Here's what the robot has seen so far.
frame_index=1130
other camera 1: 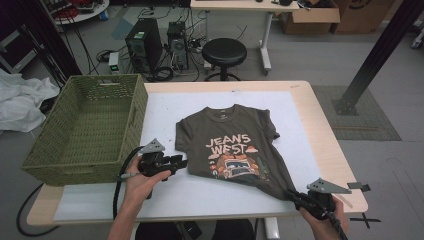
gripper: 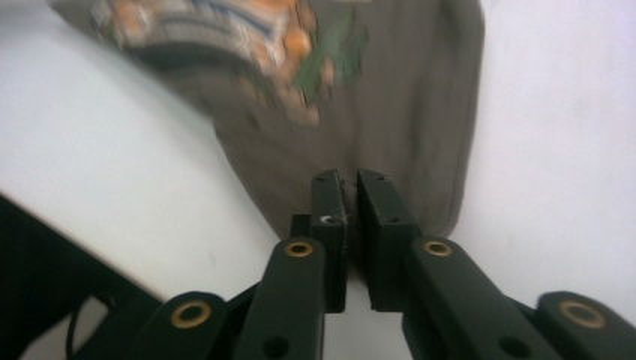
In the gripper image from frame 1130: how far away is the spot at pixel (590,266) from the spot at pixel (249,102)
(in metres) 0.154
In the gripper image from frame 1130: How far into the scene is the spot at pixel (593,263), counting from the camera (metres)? 0.115
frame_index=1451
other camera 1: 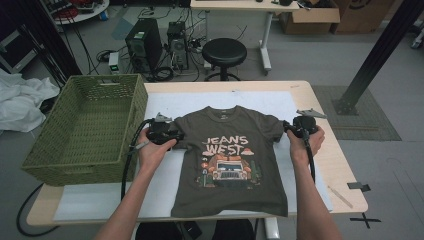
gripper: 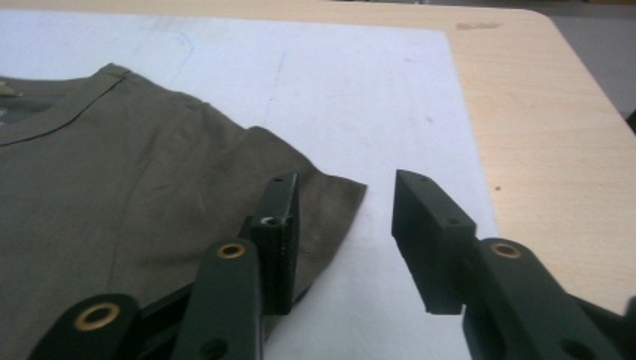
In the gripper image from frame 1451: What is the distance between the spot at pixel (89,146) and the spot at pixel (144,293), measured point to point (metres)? 0.106
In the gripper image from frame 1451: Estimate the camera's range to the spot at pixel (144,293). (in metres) 0.131
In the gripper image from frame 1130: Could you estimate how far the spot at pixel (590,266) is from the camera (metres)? 0.115
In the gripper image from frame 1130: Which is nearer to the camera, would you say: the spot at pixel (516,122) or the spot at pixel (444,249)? spot at pixel (444,249)
